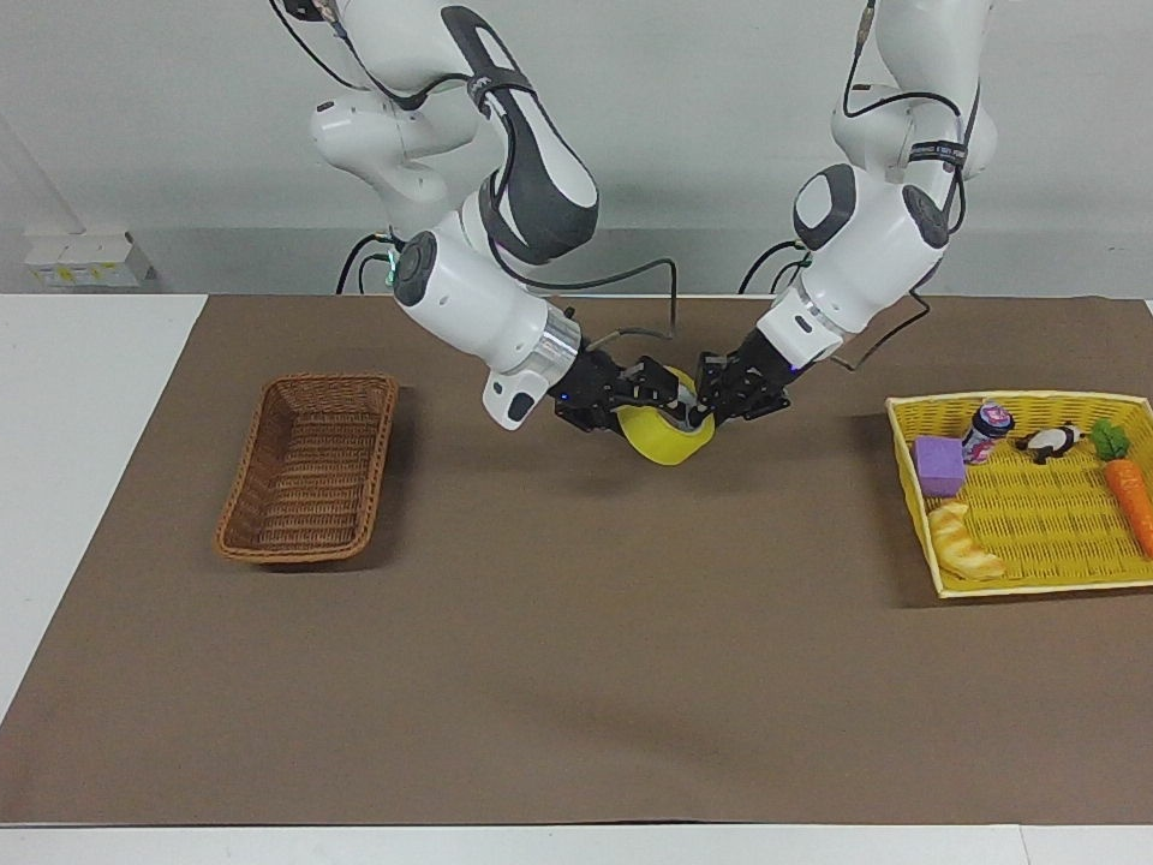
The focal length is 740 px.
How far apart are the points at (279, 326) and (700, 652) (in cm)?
85.3
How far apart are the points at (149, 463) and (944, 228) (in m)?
1.062
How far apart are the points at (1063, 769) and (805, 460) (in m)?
0.471
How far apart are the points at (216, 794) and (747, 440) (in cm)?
77.5
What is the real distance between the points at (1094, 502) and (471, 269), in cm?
88.6
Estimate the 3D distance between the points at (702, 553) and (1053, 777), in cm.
46.0
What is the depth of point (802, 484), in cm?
103.4
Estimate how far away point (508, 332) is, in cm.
69.5
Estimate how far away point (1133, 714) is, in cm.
85.3
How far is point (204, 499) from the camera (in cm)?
100.3
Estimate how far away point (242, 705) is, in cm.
84.5
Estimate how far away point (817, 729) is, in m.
0.839
